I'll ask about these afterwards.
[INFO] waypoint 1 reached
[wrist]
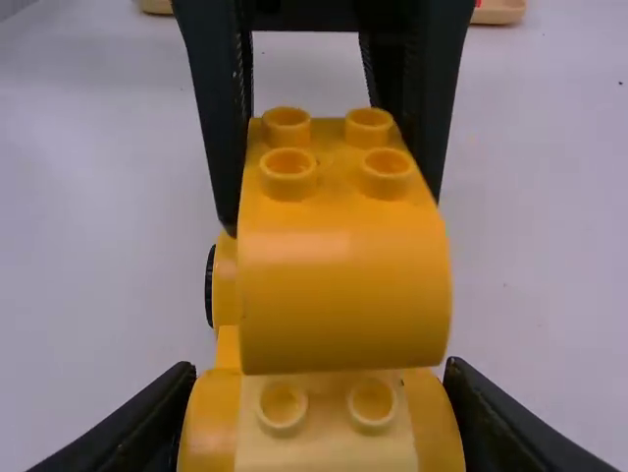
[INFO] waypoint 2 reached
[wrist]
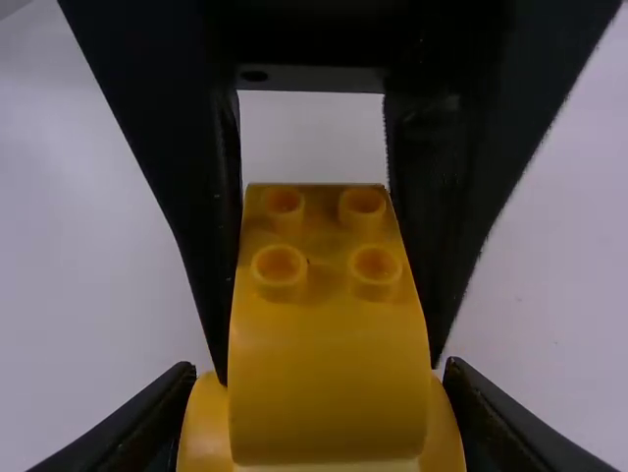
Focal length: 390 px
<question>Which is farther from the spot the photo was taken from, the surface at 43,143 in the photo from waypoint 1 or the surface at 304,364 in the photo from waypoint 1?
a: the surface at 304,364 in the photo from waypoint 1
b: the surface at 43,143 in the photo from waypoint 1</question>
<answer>b</answer>
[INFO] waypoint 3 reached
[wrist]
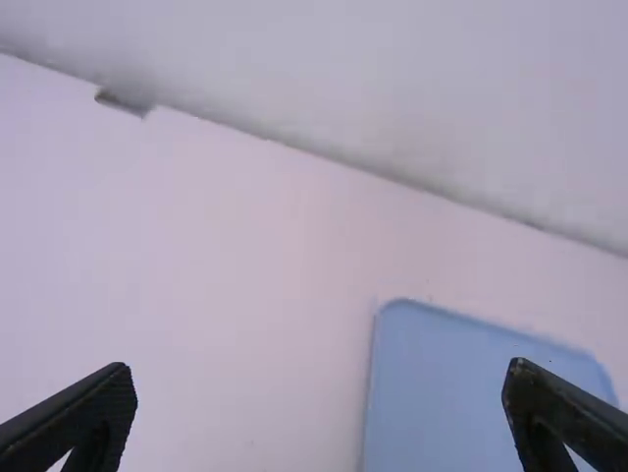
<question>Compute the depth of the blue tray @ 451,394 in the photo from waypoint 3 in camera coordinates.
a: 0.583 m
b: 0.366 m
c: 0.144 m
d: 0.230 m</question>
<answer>b</answer>
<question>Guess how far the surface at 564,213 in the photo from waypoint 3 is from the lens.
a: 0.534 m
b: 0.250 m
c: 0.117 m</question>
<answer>a</answer>
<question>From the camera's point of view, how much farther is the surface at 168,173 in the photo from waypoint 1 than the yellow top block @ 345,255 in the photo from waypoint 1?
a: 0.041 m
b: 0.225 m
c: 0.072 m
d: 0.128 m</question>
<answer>d</answer>
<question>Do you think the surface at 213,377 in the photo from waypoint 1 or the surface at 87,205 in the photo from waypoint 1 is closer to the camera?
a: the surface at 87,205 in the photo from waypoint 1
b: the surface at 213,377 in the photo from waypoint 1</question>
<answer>b</answer>
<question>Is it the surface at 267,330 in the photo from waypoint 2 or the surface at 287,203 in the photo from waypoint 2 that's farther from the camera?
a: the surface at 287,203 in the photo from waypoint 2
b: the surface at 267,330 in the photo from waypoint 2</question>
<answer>a</answer>
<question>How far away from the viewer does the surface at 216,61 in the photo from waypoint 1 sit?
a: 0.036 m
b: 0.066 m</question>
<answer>b</answer>
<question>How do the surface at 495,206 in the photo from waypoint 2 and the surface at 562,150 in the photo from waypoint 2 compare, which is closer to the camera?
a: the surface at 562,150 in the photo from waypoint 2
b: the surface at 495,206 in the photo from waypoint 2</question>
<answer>b</answer>
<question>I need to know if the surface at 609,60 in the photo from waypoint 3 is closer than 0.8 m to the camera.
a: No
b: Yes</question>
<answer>b</answer>
